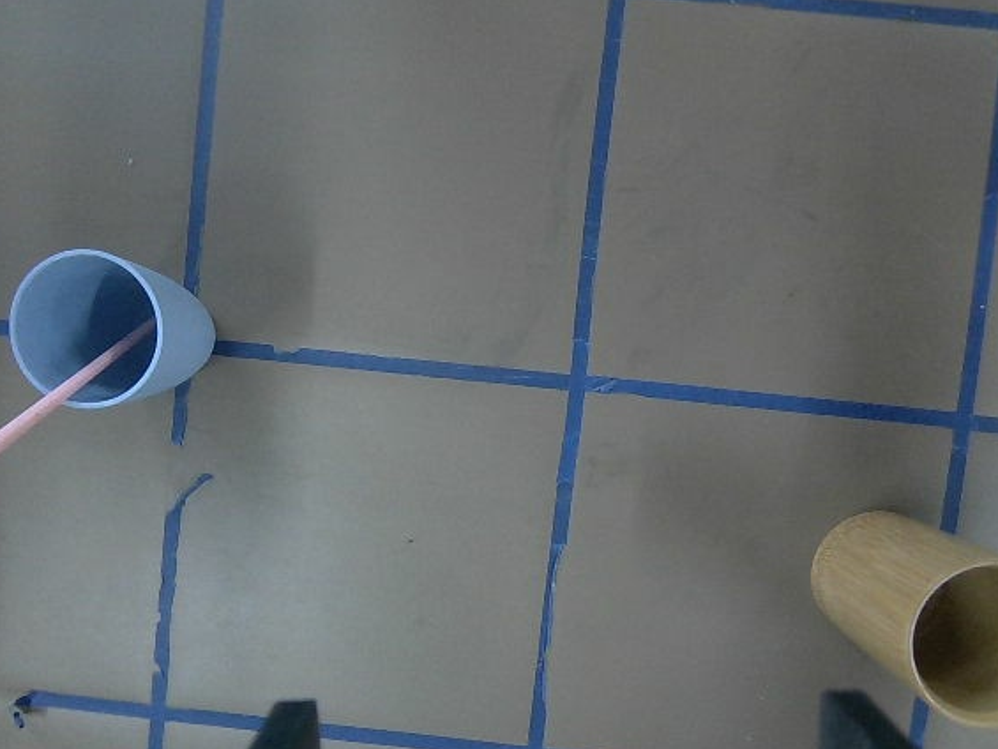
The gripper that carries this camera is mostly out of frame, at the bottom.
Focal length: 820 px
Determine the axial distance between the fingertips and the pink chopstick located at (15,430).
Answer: 22.5 cm
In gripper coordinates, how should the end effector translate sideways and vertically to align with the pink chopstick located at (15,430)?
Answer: left 24.1 cm, up 3.2 cm
